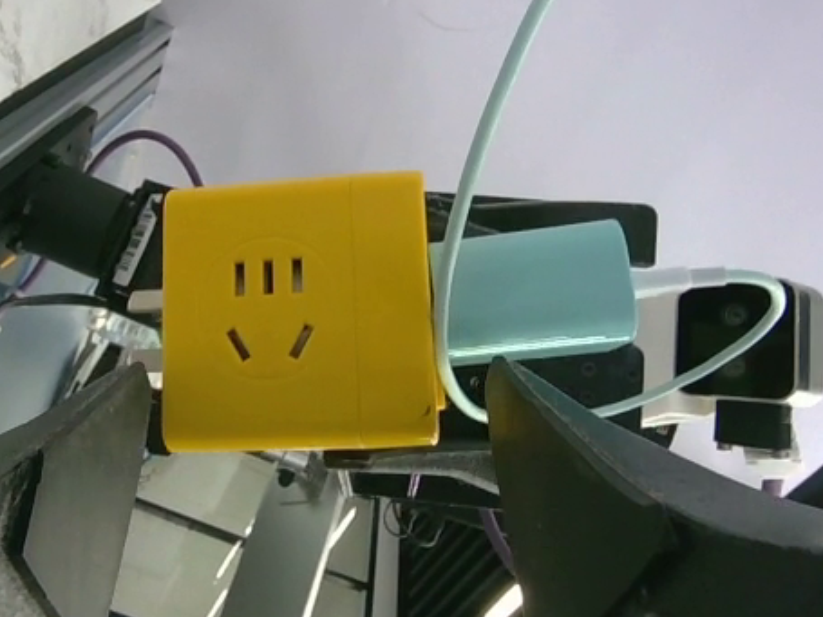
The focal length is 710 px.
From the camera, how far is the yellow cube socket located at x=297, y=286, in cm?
About 15.1 centimeters from the camera.
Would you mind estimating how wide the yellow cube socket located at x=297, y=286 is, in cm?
I'd say 5.6 centimeters.
